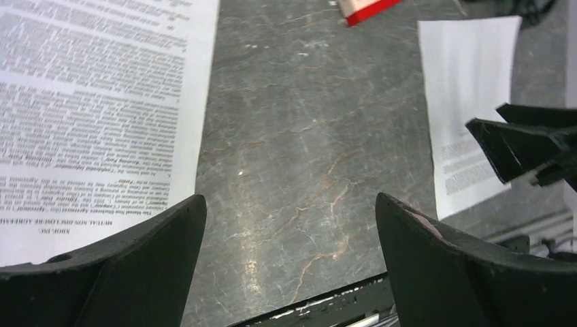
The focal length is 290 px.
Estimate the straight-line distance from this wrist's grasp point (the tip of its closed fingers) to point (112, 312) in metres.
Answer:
0.090

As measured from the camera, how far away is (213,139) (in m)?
0.290

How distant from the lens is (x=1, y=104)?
216mm

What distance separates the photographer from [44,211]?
22.7cm

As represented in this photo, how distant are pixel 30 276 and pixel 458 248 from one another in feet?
0.316

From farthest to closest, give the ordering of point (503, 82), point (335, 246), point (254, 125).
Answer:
point (503, 82) → point (335, 246) → point (254, 125)

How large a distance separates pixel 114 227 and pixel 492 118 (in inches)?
22.55

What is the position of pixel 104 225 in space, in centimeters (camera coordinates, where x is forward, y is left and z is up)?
(24.4, 15.8, -5.1)

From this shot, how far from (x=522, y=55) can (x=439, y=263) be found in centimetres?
63.6

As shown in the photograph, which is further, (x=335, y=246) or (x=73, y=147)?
(x=335, y=246)

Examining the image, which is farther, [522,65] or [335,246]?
[522,65]

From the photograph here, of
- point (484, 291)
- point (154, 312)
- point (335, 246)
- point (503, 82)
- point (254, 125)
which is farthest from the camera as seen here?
point (503, 82)

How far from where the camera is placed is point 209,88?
0.937 feet

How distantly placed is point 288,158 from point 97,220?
7.39 inches

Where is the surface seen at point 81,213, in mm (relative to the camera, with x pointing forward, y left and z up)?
(237, 172, -40)

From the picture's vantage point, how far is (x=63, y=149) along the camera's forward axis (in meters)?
0.232

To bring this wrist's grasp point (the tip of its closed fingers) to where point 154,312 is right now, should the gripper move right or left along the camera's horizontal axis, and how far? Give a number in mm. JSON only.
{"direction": "left", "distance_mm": 42}

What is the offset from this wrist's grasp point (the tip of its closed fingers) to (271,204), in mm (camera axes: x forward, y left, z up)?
(174, 22, -25)

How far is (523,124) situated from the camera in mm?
369

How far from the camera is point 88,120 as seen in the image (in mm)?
240

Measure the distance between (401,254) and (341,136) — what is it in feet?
0.847

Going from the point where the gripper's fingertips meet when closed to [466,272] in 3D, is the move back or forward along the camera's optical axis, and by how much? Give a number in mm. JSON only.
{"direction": "back", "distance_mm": 78}

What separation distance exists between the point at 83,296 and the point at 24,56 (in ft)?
0.821

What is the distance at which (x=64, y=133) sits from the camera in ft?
0.764

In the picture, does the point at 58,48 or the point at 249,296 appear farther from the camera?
the point at 249,296

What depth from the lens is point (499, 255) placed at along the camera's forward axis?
74mm

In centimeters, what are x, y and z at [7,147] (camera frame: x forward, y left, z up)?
(21.8, 21.3, 1.3)
